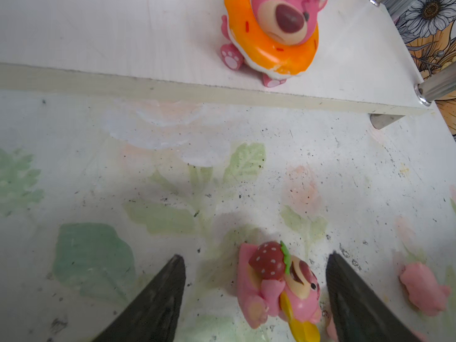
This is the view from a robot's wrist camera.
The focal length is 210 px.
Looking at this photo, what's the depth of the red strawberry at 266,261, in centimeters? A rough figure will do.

12 cm

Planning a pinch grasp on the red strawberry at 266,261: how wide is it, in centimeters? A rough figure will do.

2 cm

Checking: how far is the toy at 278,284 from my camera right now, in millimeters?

120 mm

